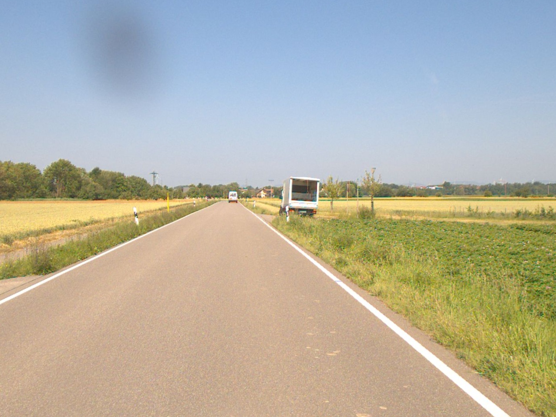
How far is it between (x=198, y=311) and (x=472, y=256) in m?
10.4

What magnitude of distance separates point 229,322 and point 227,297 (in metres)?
1.92

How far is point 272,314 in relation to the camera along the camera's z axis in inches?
355

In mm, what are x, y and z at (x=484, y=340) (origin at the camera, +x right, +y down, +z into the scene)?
(2037, 1236, 7045)

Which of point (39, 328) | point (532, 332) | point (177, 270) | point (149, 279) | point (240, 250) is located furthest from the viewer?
point (240, 250)

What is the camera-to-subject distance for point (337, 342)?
7.40 m

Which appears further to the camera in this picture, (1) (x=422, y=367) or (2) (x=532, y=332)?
(2) (x=532, y=332)

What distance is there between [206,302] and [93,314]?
5.16 ft

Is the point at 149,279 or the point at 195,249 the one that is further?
the point at 195,249

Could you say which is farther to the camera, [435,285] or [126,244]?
[126,244]

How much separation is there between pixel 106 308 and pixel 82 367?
3377mm

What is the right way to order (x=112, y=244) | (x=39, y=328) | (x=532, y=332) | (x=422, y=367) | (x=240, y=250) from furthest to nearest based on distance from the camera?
(x=112, y=244) → (x=240, y=250) → (x=39, y=328) → (x=532, y=332) → (x=422, y=367)

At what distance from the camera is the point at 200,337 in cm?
737

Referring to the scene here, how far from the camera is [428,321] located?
27.5ft

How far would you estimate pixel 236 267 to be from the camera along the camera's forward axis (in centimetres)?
1431

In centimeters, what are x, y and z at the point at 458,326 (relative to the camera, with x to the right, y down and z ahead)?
(196, 122, 774)

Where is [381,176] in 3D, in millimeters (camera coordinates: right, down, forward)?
(9149, -2694, 62851)

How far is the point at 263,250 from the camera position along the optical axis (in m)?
18.9

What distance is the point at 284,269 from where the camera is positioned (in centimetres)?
1435

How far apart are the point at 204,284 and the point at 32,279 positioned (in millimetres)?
3770

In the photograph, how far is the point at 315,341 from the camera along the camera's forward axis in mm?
7326

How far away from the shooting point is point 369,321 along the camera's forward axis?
8.68 m

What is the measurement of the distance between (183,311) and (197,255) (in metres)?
8.21
